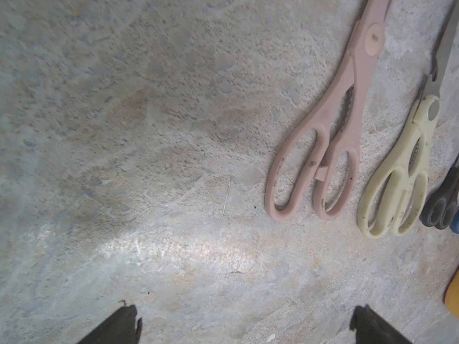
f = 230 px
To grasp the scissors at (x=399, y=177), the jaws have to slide right.
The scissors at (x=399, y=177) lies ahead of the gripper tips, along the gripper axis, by 4.6in.
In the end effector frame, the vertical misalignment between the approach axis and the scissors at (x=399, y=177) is 0.1in up.
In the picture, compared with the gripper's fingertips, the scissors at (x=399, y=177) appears higher.
